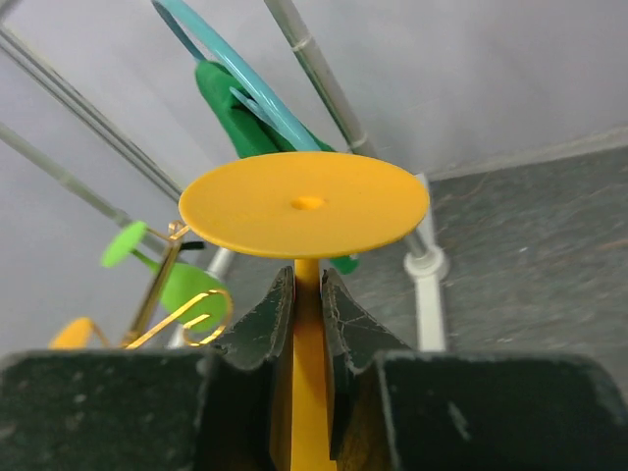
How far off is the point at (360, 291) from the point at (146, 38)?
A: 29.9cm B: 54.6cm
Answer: B
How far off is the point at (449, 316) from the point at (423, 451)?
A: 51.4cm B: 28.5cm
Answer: A
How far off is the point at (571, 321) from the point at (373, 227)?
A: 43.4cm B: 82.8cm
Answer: A
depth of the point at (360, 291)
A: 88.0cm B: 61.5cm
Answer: B
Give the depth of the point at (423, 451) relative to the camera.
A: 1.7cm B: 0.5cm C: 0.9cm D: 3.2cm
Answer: D
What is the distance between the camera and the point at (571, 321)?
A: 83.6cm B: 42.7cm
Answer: B
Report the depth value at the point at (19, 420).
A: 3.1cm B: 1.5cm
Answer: A
